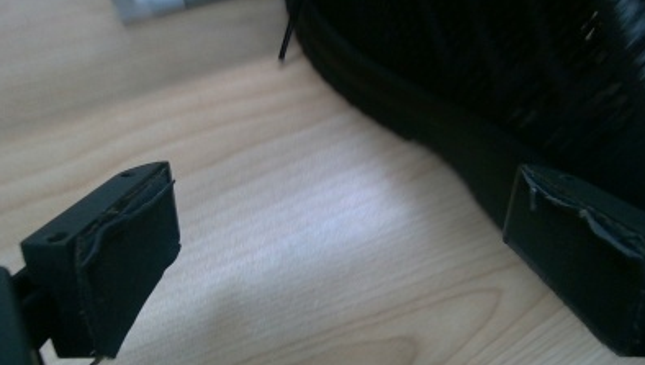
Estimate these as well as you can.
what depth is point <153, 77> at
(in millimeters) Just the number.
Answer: 175
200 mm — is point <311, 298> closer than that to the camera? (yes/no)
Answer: yes
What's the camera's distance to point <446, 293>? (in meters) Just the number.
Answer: 0.138
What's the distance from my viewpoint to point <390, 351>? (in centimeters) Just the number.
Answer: 12.8
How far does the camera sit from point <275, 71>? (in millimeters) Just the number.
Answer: 183
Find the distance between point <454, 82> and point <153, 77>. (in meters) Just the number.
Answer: 0.141
